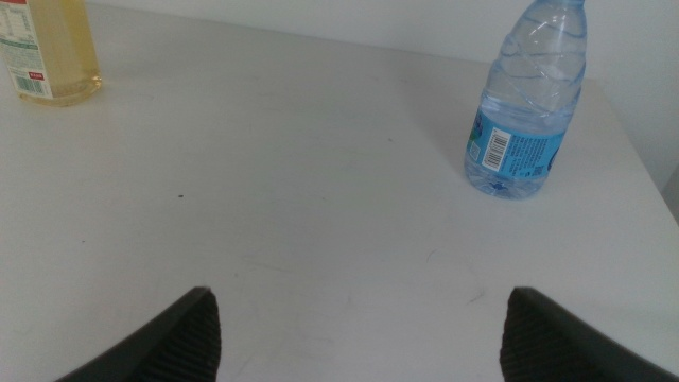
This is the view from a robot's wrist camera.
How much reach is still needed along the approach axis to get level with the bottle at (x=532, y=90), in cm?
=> approximately 22.6 cm
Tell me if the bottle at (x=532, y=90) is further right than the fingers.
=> yep
